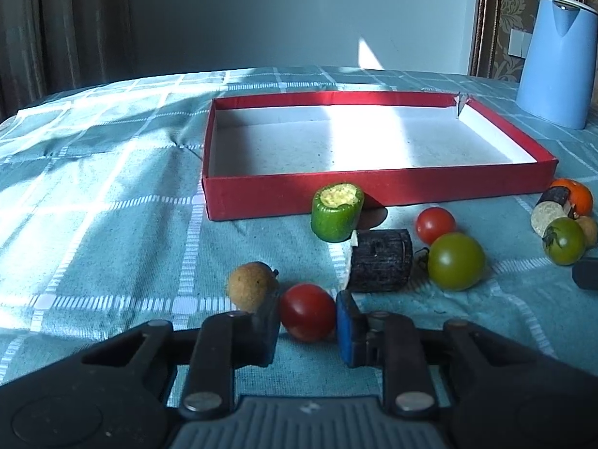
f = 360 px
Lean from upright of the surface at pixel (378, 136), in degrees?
88°
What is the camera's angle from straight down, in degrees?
54°
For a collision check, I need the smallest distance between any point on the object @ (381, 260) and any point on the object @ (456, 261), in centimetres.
1.5 cm
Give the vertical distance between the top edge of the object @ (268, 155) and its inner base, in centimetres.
3.2 cm
